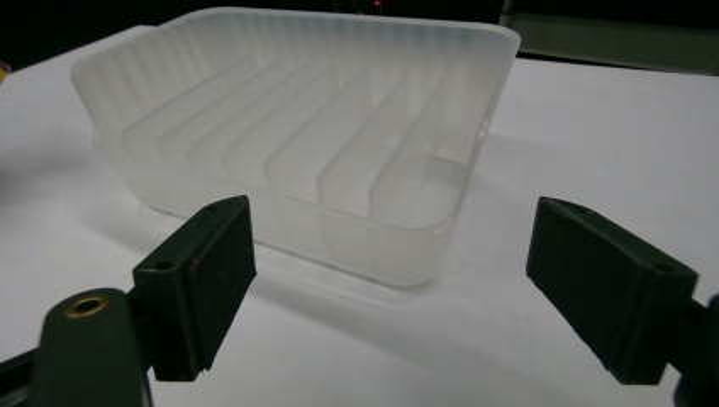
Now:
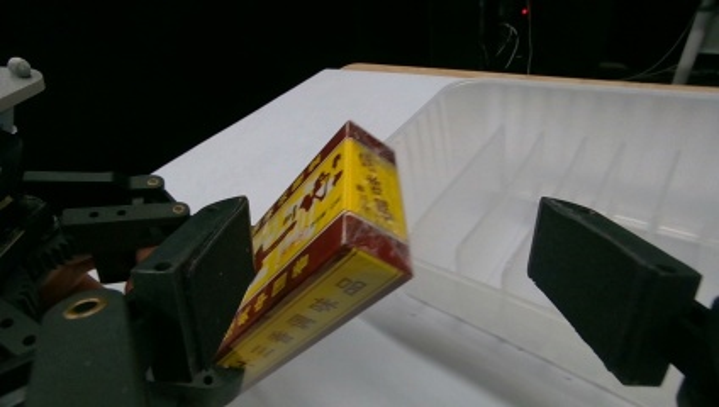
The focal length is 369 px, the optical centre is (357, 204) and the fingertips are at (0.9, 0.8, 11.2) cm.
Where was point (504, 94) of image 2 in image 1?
[242, 21]
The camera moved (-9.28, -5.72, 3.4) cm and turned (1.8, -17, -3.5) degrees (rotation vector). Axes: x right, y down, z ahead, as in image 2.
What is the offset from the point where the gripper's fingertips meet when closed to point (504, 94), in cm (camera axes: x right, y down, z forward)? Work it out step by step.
Same point in image 1: (242, 21)
Lens distortion: small
With the camera's turn undone = (242, 21) rotated by (-1.8, 17, 3.5) degrees = (366, 39)
Parallax in x = 366 - 504 = -138 px
Pixels from centre = 366 - 357 = 9 px
Depth = (focal length * move right - pixels from centre * move ahead) / parallax = (369 * (-9.28) - 9 * 3.4) / (-138) = (-3424.32 - 30.6) / (-138) = -3454.92 / (-138) = 25.0 cm
Right of the camera = (x - centre x) * depth / focal length = (504 - 357) * 25.0 / 369 = 10.0 cm
Down from the camera = (y - centre y) * depth / focal length = (94 - 204) * 25.0 / 369 = -7.5 cm
Offset = (right, down, depth) - fingertips = (10.0, -7.5, 25.0) - (0.9, 0.8, 11.2) = (9.1, -8.3, 13.8) cm
Between the fingers? no
